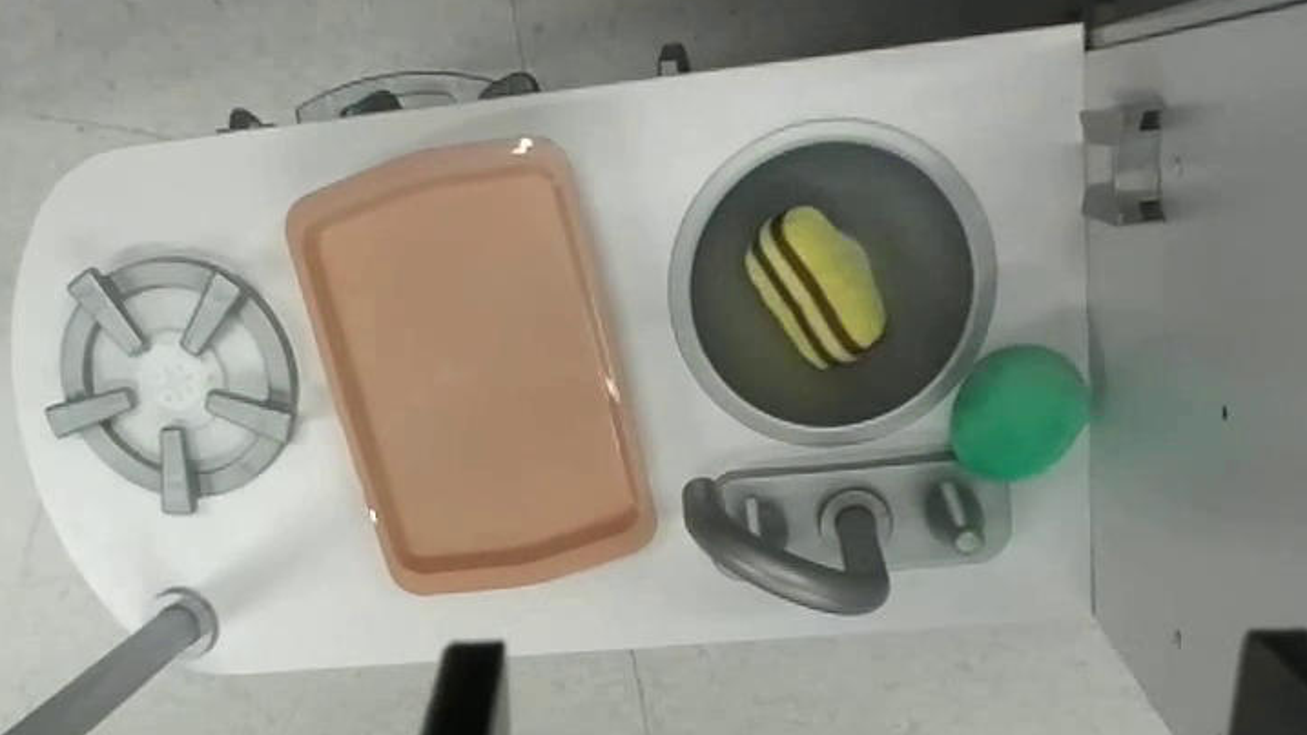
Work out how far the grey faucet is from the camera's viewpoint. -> 56.8 centimeters
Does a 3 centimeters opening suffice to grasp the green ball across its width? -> No
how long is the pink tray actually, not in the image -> 23.1 centimeters
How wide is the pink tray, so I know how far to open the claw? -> 15.2 centimeters
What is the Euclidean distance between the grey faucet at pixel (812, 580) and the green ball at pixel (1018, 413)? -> 15.6 centimeters
